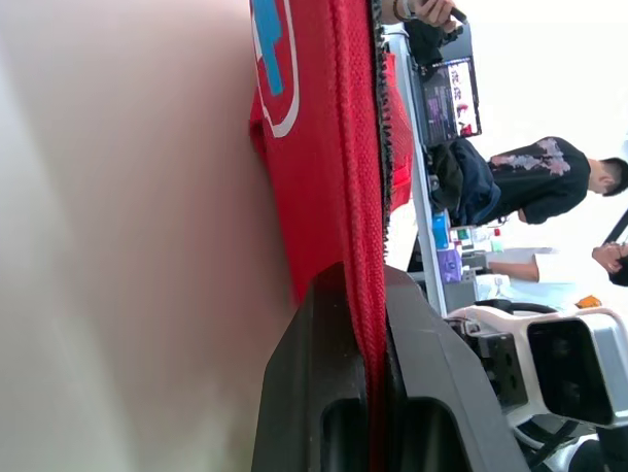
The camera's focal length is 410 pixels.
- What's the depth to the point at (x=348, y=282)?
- 6.2cm.
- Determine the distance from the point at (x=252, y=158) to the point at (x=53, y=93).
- 9.1cm.
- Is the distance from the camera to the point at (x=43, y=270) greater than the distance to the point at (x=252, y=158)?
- No.
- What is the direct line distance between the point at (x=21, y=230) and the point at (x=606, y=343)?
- 20.8cm.
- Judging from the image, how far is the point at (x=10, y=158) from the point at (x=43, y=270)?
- 2.7cm.
